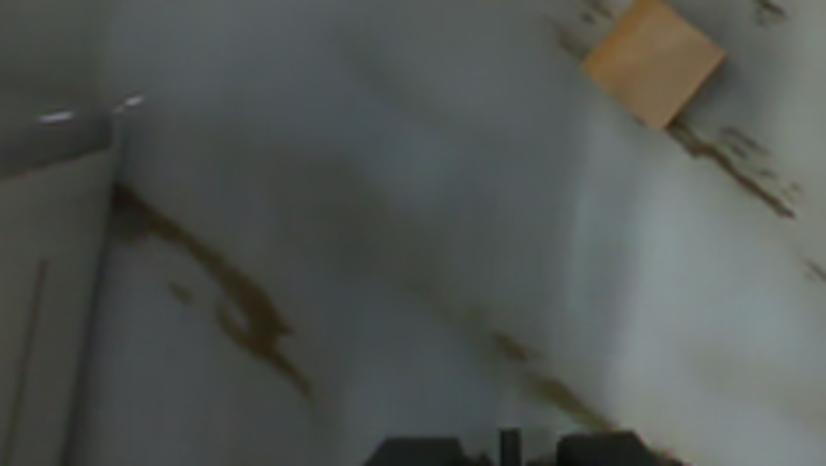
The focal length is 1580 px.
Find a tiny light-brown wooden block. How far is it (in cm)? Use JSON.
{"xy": [656, 57], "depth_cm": 44.2}
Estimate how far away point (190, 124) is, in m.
0.484
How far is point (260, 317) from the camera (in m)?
0.483
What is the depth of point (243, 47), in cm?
48.2
